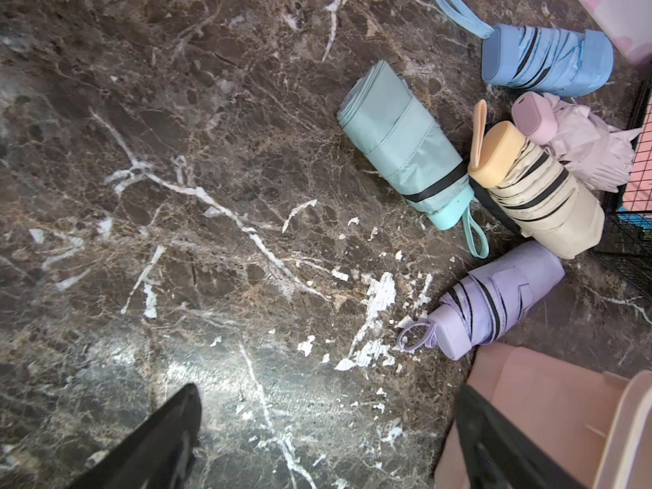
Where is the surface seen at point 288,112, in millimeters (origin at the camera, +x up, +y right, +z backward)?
(109, -33, -243)

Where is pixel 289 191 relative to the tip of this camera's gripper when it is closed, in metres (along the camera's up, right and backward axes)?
(0.095, -0.033, -0.151)

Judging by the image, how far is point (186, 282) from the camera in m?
0.22

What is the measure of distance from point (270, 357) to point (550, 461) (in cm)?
21.6

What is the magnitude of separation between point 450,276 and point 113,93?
0.35 meters

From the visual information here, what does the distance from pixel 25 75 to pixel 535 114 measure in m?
0.43

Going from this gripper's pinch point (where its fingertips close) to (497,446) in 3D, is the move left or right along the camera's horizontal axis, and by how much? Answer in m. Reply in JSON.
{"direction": "right", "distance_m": 0.045}

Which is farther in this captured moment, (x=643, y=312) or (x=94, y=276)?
(x=643, y=312)

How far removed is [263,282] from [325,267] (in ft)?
0.19

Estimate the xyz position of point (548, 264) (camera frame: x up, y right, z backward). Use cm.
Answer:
(-2.0, 24.2, -29.7)

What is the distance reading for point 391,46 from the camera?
272mm

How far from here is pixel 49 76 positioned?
0.19 meters

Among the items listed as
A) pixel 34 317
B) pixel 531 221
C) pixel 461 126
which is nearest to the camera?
pixel 34 317

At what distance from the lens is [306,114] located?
24.8 cm

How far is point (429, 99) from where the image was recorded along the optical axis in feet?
0.95

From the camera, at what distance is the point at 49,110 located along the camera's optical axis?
0.19 meters

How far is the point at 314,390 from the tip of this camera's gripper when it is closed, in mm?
187

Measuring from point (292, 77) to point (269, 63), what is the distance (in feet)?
0.07

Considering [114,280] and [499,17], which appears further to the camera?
[499,17]

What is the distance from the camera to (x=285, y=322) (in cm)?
25.0

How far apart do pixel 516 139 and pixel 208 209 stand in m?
0.27

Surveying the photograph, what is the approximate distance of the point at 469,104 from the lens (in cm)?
30.6

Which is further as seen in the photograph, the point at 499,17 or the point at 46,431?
the point at 499,17

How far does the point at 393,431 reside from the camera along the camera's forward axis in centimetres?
29.4

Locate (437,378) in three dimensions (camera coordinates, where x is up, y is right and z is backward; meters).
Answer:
(-0.143, 0.126, -0.310)

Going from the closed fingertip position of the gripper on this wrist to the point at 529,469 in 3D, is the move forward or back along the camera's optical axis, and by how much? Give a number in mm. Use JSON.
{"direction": "back", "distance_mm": 34}

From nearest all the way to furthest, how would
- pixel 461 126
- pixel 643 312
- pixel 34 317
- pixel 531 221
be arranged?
pixel 34 317 → pixel 531 221 → pixel 461 126 → pixel 643 312
